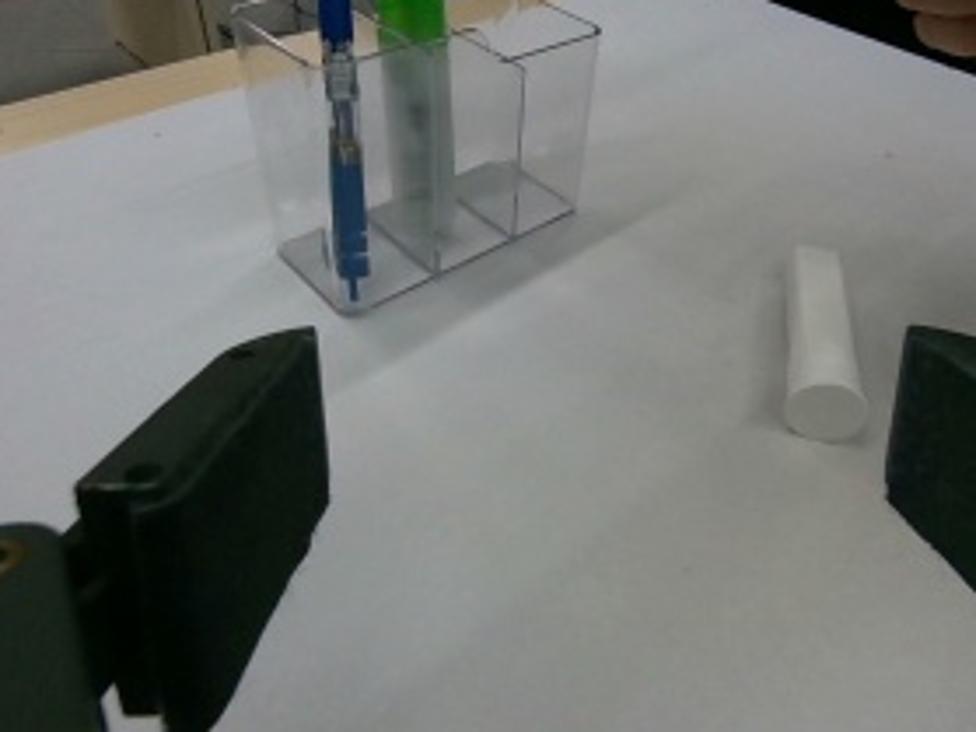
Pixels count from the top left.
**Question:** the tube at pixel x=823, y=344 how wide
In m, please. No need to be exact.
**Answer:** 0.02 m

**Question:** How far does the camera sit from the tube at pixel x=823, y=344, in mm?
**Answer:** 264 mm

